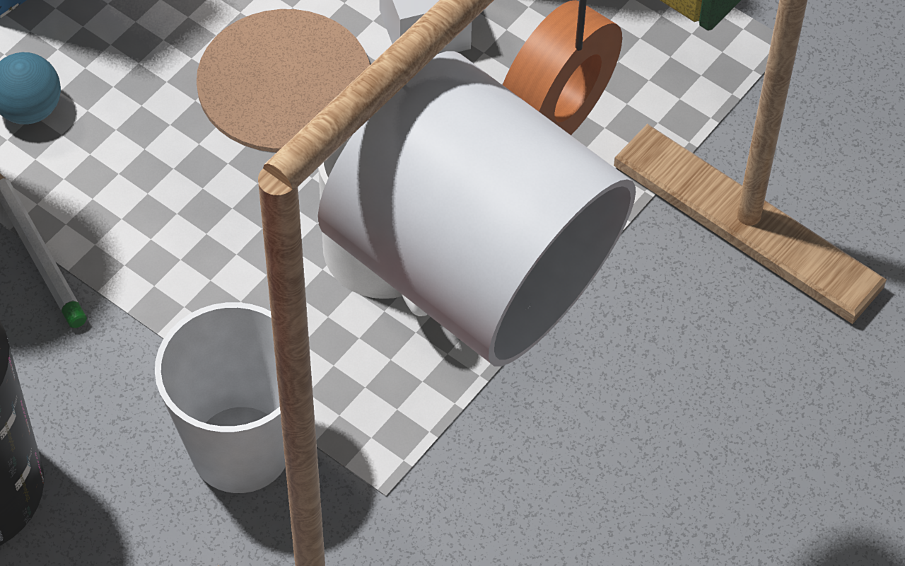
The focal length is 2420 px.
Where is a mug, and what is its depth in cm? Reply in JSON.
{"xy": [476, 207], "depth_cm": 82.5}
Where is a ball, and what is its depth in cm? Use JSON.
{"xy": [27, 88], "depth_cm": 132.4}
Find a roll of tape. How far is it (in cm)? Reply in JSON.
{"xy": [565, 68], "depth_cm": 96.5}
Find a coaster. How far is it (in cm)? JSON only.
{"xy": [276, 74], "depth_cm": 137.0}
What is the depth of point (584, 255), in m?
0.892
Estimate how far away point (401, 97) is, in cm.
84.0
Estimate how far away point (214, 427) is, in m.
1.157
